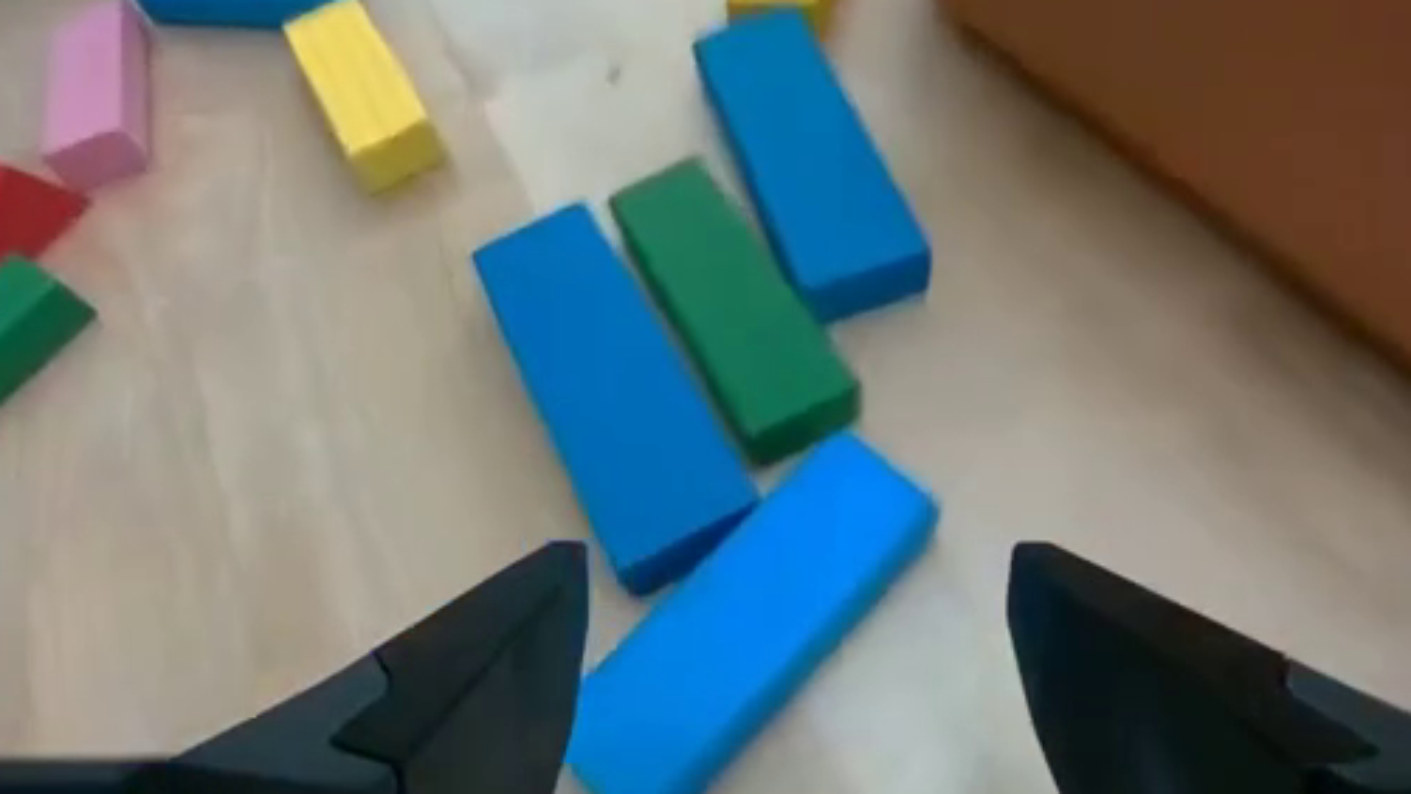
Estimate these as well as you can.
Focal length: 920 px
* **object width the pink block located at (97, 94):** 0.029 metres
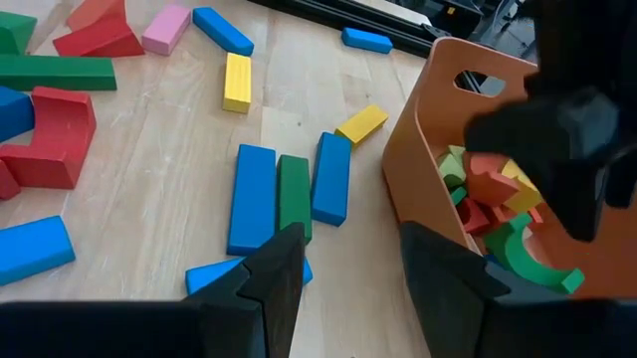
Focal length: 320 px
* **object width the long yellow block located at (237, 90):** 0.024 metres
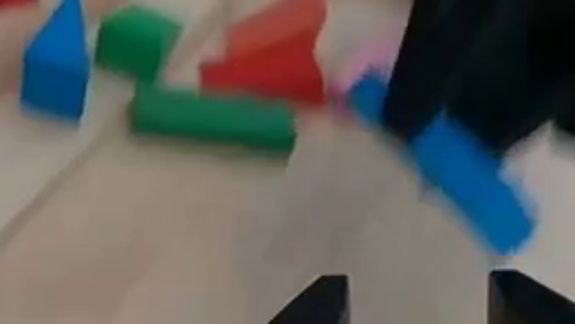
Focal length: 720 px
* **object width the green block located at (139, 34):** 0.032 metres
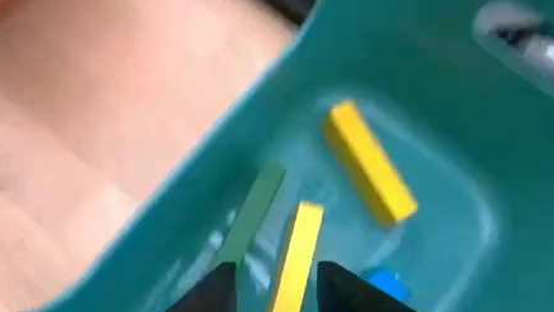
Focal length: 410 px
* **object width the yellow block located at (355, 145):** 0.023 metres
